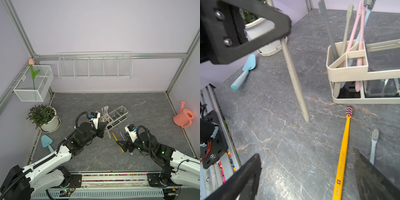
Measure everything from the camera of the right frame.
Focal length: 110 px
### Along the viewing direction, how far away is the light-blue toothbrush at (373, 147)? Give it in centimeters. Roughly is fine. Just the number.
21

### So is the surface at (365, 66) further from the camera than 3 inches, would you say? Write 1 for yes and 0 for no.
1

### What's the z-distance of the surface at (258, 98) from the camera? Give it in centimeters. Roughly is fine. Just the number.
41

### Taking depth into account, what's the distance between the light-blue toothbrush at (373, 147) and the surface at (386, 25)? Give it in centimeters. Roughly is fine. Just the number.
42

